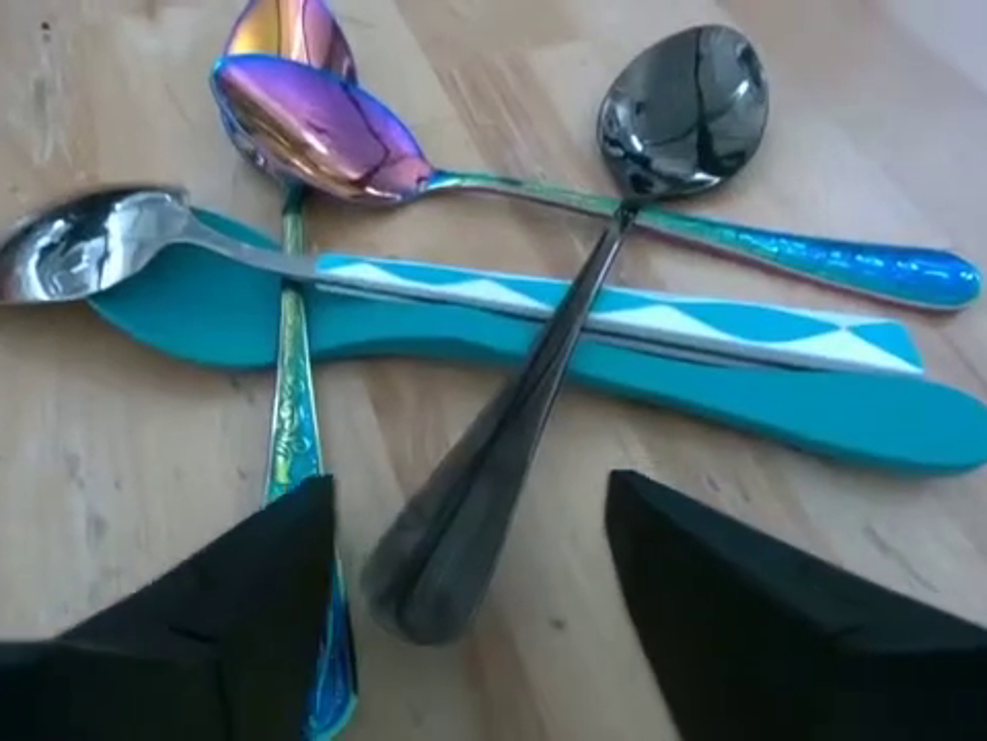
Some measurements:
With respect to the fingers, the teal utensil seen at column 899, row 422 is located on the right.
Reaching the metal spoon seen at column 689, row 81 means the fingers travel 0.056m to the right, 0.067m up and 0.071m forward.
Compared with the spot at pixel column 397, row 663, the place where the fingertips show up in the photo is higher.
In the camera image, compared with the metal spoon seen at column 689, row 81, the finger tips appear lower.
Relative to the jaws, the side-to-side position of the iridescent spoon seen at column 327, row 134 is 0.027m to the left.
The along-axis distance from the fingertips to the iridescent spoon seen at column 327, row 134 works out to 0.057m.
